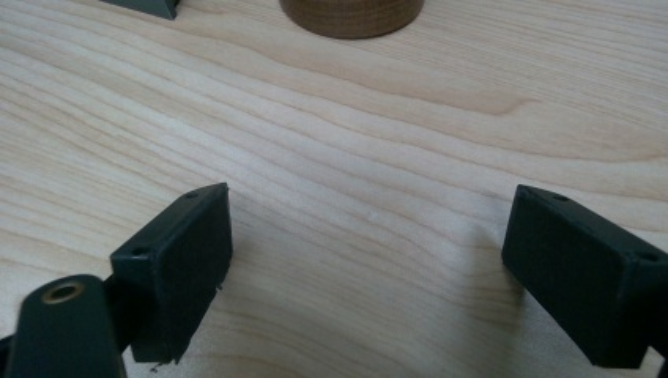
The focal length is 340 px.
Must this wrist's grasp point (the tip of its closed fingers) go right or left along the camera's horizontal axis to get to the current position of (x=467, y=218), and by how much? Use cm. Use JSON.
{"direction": "right", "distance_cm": 3.3}

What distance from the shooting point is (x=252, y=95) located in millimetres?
131

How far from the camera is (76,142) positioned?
0.122 m

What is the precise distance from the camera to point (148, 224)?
0.068 m

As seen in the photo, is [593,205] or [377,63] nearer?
[593,205]

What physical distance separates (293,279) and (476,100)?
3.69 inches

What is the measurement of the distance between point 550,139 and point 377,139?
62 mm

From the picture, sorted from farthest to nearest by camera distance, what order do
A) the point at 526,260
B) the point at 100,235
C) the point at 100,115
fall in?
1. the point at 100,115
2. the point at 100,235
3. the point at 526,260

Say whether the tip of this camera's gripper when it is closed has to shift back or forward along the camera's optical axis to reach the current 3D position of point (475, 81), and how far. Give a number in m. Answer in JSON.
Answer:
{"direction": "forward", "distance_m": 0.021}

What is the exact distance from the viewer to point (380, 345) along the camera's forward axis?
0.091m

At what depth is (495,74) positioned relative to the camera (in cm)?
13.5

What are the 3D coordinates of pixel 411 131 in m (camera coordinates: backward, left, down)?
(-0.123, -0.028, -0.020)

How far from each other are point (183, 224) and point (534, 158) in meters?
0.112

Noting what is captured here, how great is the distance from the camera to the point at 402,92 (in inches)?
5.16

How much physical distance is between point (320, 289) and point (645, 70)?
15.3 cm

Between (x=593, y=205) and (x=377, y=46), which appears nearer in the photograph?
(x=593, y=205)

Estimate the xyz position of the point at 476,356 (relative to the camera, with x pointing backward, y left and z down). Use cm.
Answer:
(-8.9, -3.8, 4.4)

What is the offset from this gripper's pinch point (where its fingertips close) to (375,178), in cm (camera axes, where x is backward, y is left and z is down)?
(-0.2, -0.5, -1.0)

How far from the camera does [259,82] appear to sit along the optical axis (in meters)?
0.134

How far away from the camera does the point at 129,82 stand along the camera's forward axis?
136 mm

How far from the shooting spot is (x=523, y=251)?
82mm

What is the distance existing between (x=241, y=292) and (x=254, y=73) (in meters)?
0.085

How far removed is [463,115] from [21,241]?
152 mm

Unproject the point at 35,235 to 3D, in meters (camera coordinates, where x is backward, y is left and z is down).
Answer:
(-0.106, 0.093, 0.015)

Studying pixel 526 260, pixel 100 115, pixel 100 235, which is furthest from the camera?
pixel 100 115

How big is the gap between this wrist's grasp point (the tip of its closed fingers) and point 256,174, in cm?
3.7

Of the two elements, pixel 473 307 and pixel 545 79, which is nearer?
pixel 473 307
